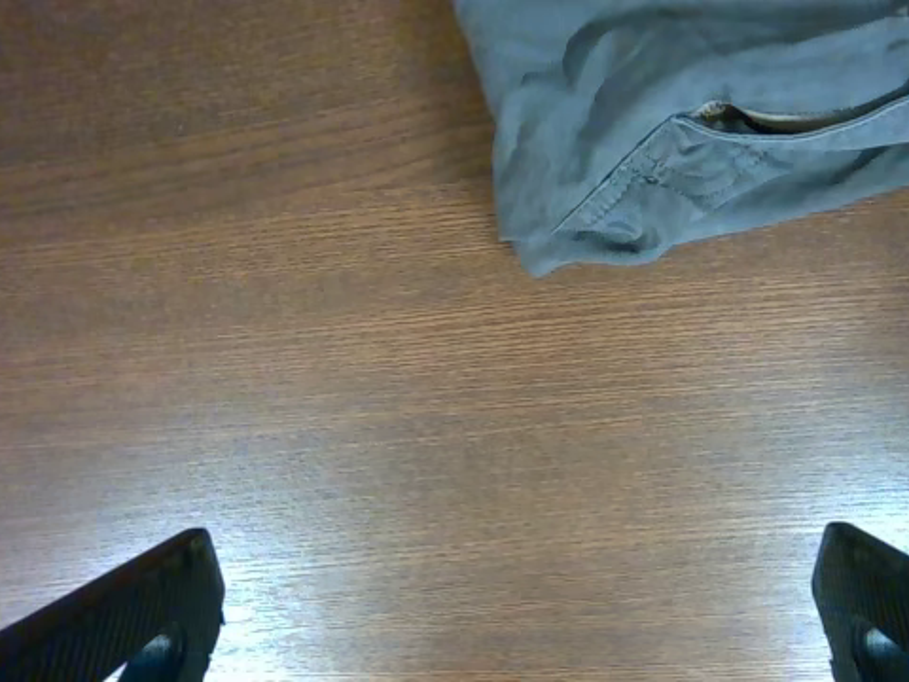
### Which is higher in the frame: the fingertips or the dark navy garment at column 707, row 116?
the dark navy garment at column 707, row 116

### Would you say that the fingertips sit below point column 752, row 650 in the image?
no

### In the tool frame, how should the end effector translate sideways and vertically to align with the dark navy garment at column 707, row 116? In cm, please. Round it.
right 6 centimetres, up 5 centimetres

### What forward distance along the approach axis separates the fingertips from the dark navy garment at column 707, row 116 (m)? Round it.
0.14 metres

